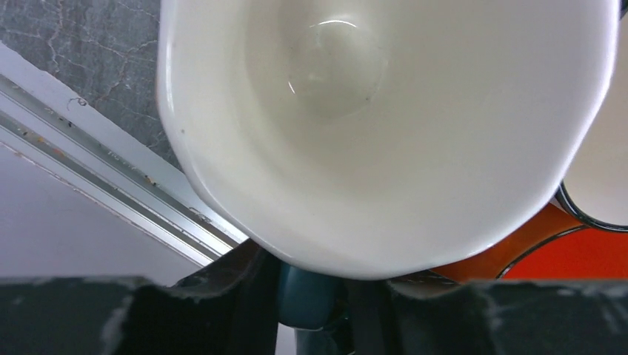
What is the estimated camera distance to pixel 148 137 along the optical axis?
169 millimetres

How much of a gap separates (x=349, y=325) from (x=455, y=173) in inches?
2.69

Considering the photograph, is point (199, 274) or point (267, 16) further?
point (267, 16)

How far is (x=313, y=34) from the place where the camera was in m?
0.139

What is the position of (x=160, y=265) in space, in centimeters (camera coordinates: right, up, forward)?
(-12.4, -6.8, 24.9)

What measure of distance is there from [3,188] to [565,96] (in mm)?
295

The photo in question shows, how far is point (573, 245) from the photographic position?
12.0cm

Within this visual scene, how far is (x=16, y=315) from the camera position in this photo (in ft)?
0.106

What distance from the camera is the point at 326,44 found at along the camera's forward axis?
0.458 feet

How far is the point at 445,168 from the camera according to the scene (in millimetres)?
87

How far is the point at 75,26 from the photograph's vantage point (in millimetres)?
144

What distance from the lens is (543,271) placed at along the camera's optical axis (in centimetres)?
12.3

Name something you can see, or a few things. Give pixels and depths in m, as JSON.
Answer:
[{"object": "metal rail", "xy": [110, 192], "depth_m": 0.222}]

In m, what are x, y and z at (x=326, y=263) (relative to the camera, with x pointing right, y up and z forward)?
(0.002, -0.021, 0.079)

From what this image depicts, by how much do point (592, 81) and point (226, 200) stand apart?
0.087m

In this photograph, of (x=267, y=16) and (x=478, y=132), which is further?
(x=267, y=16)

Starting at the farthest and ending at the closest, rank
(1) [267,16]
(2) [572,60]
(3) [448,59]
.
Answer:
(1) [267,16] → (3) [448,59] → (2) [572,60]

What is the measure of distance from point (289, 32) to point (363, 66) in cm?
3.5
